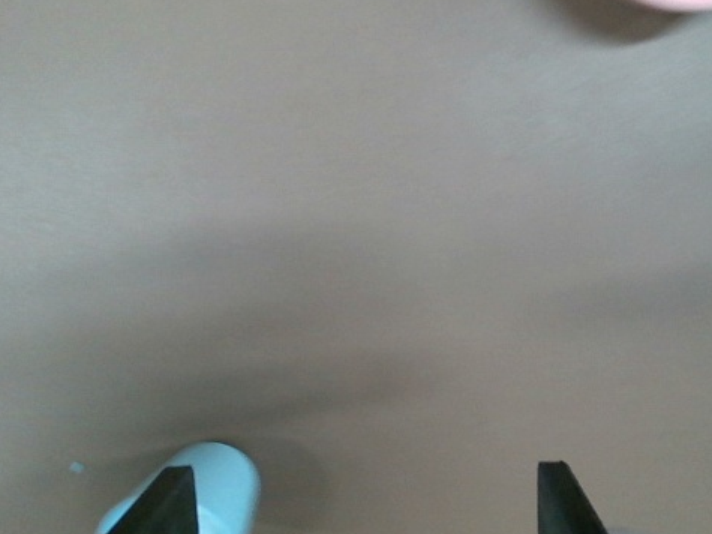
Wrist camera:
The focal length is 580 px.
1. What is the distance between the camera and the surface at (29, 336)? [cm] Number only.
39.6
2. How far into the scene is the surface at (472, 69), counting from the camera? [cm] Number only.
33.7
3. How far away does the surface at (266, 105) sit from the point where this was shot? [cm] Number only.
35.4
4. Is the surface at (697, 488) in excess of 20 cm from the lens? (yes/no)
Yes
5. Give me the depth of the surface at (628, 461). [cm] Number only.
37.4
6. Camera distance of the surface at (495, 147)? [cm] Number only.
34.5
7. Judging from the image, how far is the surface at (369, 69) from the surface at (628, 461)? [cm] Number only.
30.5
8. Let me check the distance from the surface at (266, 105) to the surface at (697, 488). [cm] Number only.
37.8
